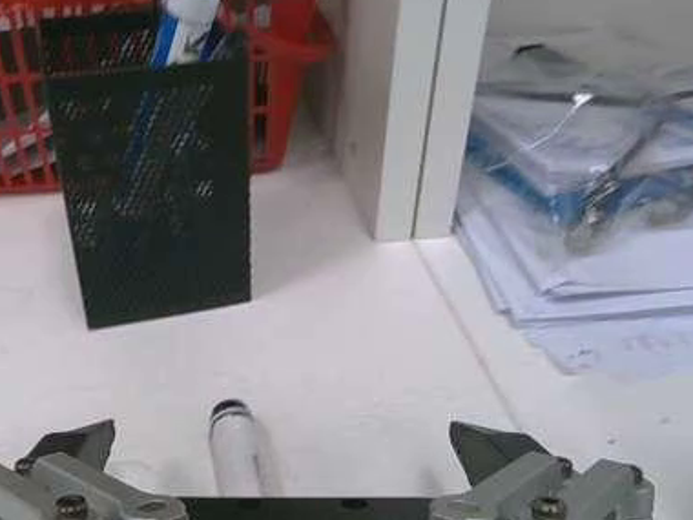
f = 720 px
3D dist pixel (325, 280) to pixel (584, 46) = 32.3 cm
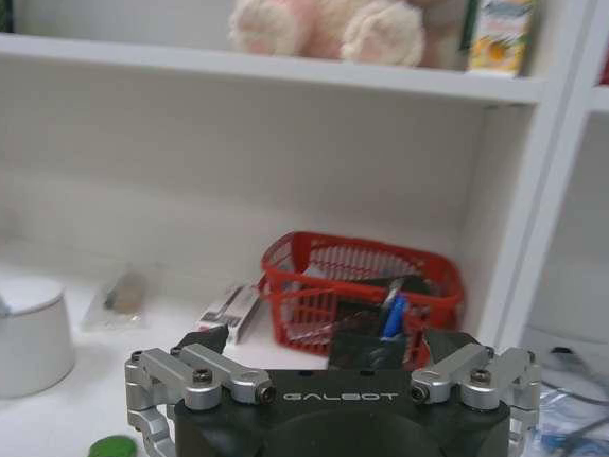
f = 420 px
3D dist pixel (484, 293) to pixel (366, 213) = 26.1 cm
